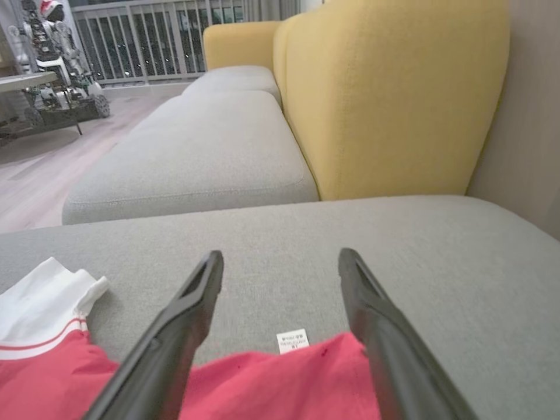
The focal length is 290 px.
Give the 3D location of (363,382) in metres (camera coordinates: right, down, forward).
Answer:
(0.057, 0.118, 0.197)

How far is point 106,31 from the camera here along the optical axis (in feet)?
10.59

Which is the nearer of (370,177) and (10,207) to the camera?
(370,177)

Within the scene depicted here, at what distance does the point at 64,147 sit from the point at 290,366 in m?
2.40

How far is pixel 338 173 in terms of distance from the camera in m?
0.58

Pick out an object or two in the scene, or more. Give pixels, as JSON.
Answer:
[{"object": "small white tag", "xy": [292, 341]}]

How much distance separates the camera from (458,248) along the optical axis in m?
0.36

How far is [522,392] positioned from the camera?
0.689 ft

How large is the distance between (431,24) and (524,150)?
0.829ft

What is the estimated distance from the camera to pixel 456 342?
24.6cm

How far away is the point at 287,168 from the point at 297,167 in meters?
0.02

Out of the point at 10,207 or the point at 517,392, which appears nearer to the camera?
the point at 517,392

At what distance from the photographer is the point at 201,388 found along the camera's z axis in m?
0.20

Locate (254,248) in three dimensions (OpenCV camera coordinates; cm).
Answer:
(-3.1, 4.8, 35.4)

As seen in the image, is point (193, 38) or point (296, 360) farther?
point (193, 38)

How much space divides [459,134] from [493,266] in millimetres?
293

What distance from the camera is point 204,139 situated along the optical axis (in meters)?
0.77

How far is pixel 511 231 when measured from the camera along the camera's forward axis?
0.39 metres
